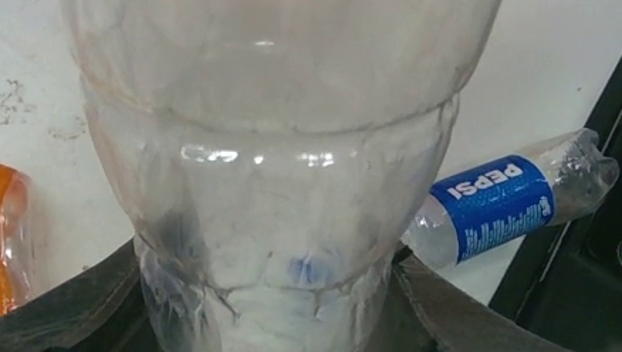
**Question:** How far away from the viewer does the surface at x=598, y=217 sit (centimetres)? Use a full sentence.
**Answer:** The distance from the camera to the surface at x=598, y=217 is 46.9 cm.

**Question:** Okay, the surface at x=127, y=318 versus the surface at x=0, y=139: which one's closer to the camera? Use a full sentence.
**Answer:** Comparing the surface at x=127, y=318 and the surface at x=0, y=139, the smaller distance from the camera belongs to the surface at x=127, y=318.

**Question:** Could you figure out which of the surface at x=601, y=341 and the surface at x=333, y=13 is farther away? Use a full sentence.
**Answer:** Measured from the camera, the farther of the surface at x=601, y=341 and the surface at x=333, y=13 is the surface at x=601, y=341.

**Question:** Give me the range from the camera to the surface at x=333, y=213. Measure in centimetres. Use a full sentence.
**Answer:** Along the camera's viewing axis, the surface at x=333, y=213 is 9.5 cm out.

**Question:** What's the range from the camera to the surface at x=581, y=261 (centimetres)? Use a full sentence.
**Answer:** The camera sees the surface at x=581, y=261 at a depth of 45.2 cm.

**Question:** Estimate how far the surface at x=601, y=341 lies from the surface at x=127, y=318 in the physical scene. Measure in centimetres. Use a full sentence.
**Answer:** A string stretched from the surface at x=127, y=318 to the surface at x=601, y=341 would measure 41.5 cm.

